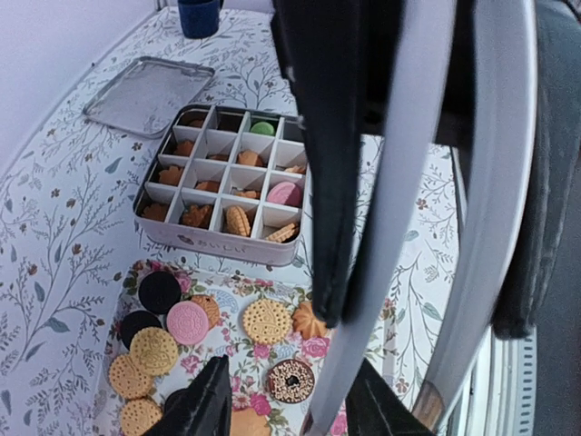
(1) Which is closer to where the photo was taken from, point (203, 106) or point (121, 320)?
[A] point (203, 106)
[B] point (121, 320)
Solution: [B]
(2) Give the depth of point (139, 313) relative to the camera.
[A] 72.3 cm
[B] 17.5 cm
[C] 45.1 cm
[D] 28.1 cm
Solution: [D]
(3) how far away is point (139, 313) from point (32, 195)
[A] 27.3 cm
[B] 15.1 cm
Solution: [A]
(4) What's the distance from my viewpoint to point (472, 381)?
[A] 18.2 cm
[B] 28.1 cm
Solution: [B]
